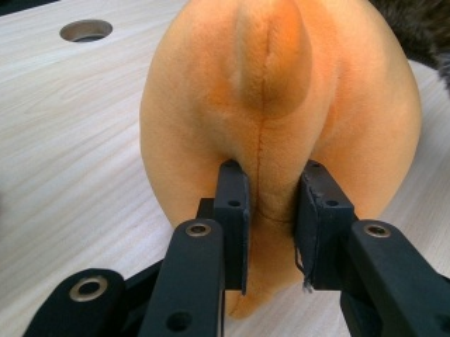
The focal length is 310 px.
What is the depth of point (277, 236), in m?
0.096
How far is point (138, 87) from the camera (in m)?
0.247
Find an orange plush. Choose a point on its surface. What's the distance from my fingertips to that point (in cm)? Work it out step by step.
Where the fingertips would meet: at (269, 188), depth ≈ 11.4 cm
Orange plush: at (281, 87), depth ≈ 7.4 cm
Forward = object depth − fingertip depth = 7.4 − 11.4 = -4.0 cm
Right of the fingertips ≈ 0.0 cm
Down from the fingertips ≈ -2.7 cm
Total distance = √(forward² + right² + down²) = √((-4.0)² + 0.0² + (-2.7)²) = 4.8 cm
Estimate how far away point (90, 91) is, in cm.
23.9
